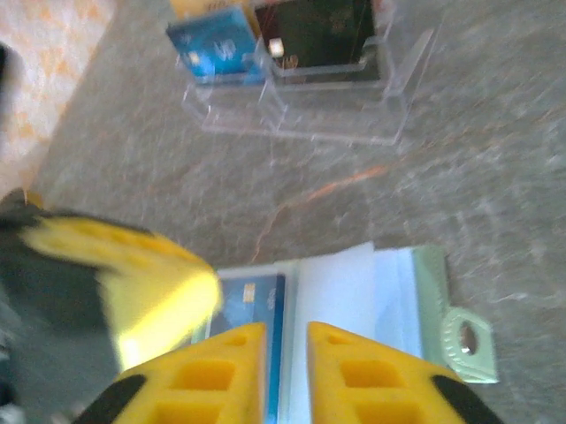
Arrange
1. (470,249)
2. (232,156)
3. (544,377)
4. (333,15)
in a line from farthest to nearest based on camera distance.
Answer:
(232,156), (333,15), (470,249), (544,377)

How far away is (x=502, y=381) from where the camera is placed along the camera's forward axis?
14.1 cm

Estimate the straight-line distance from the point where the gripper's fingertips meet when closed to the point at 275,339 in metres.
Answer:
0.11

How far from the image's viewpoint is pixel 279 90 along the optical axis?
25.6cm

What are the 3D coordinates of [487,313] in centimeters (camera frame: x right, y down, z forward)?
(9.0, 4.6, 15.3)

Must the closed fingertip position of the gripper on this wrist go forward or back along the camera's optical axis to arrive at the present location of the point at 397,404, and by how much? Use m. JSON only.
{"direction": "back", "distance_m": 0.036}

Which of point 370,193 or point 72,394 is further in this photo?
point 370,193

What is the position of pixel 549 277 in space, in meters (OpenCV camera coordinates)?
(0.112, 0.029, 0.146)

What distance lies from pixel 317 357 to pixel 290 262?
0.474 feet

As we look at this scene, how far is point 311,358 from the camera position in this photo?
0.08 metres

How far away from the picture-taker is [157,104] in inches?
16.06

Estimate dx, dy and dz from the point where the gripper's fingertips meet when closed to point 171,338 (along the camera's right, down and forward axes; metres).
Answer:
(-0.038, 0.007, 0.019)

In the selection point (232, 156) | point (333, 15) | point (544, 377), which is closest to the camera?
point (544, 377)

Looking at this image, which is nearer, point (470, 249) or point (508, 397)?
point (508, 397)

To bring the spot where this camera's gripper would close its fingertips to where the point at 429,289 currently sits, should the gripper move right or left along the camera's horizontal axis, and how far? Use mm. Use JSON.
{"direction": "right", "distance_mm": 68}

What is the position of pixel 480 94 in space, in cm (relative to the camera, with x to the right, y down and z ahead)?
(11.0, -6.5, 19.5)

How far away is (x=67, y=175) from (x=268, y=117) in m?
0.34

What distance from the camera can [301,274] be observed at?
0.20 metres

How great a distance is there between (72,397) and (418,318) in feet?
0.45

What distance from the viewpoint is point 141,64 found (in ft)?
1.60

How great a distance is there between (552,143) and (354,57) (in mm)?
112

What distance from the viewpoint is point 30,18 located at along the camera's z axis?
0.62 metres

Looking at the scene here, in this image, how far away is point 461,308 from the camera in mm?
159

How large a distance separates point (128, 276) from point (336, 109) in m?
0.19

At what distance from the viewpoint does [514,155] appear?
0.17 meters

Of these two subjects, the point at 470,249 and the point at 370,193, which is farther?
the point at 370,193

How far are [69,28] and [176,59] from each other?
1.335 ft
